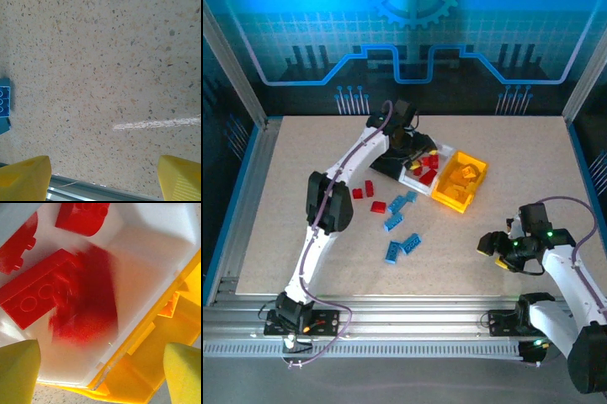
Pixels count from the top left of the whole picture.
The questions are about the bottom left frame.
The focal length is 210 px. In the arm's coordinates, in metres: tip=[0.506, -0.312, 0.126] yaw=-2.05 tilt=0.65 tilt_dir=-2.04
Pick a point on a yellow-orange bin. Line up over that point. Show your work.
Yellow-orange bin: pixel (198, 302)
Going straight down, the gripper lands at: (33, 281)
Gap right in the picture ~ 0.172 m
Gap up in the picture ~ -0.066 m
Picture right, in the arm's axes = (cos(yaw), sin(yaw)) = (cos(-2.05), sin(-2.05)) = (-0.461, -0.887)
Picture up, in the arm's axes = (-sin(yaw), cos(yaw)) = (0.887, -0.461)
Move = gap right * picture right + gap up * picture up = 0.172 * (-0.461, -0.887) + (-0.066) * (0.887, -0.461) = (-0.138, -0.122) m
New position = tip + move = (0.506, -0.312) + (-0.138, -0.122) = (0.368, -0.434) m
Distance to move = sqrt((-0.138)**2 + (-0.122)**2) = 0.184 m
Already lined up (within 0.02 m)? 0.184 >= 0.02, so no
